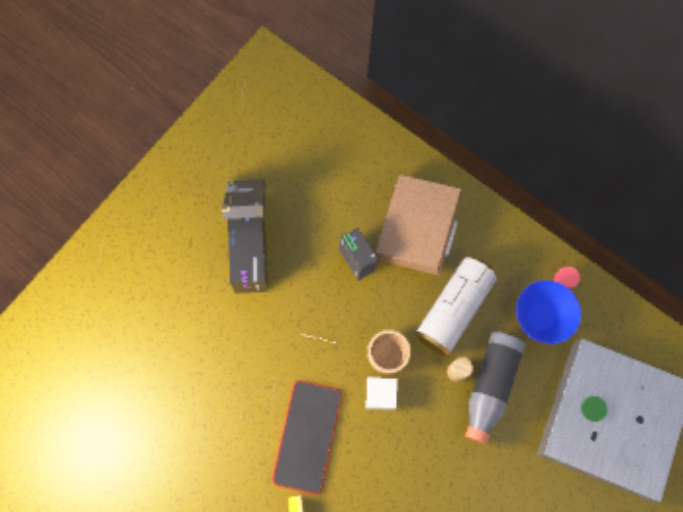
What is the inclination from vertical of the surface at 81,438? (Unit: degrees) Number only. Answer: 90
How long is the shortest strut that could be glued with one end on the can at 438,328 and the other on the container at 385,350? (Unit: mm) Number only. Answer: 18
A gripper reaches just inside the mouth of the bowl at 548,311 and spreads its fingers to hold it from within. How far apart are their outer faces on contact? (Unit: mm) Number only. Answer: 85
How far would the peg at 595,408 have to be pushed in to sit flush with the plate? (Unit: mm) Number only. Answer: 6
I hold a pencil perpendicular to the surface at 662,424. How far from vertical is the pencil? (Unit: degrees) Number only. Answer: 0
